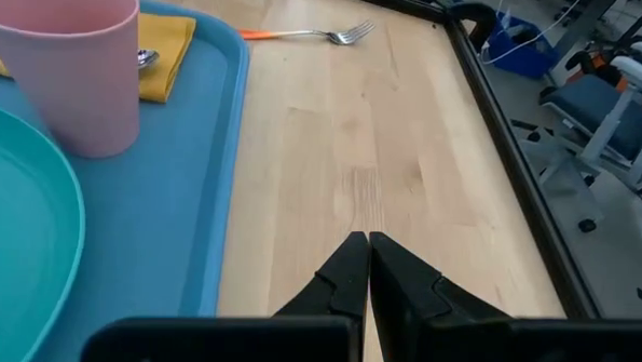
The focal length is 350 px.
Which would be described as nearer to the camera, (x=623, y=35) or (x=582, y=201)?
(x=582, y=201)

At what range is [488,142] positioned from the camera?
0.429 metres

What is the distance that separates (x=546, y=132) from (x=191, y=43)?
229.5 cm

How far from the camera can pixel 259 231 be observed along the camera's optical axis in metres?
0.270

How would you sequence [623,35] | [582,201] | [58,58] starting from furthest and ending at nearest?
[623,35] > [582,201] > [58,58]

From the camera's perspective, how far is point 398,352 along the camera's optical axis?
0.071 m

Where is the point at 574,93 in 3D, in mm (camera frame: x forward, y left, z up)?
(1540, -1143, 394)

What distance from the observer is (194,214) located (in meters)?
0.260

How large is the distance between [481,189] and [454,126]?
97 millimetres

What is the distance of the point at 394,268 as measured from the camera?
0.077m

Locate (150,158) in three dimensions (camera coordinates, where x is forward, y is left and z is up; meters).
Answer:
(0.282, 0.135, 0.018)

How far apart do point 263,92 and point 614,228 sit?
2.157m

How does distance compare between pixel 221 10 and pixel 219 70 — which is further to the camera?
pixel 221 10

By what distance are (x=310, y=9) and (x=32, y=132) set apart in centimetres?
40.5

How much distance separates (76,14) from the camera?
239mm

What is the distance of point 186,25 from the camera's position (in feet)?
1.222

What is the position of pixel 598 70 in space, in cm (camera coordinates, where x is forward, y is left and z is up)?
(200.2, -162.7, 64.6)

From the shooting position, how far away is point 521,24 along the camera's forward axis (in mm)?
2753

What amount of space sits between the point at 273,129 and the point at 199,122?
68mm

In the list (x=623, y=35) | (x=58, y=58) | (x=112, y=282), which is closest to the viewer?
(x=58, y=58)

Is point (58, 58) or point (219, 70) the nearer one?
point (58, 58)

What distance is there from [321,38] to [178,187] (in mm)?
304

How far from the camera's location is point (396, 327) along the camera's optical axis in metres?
0.072
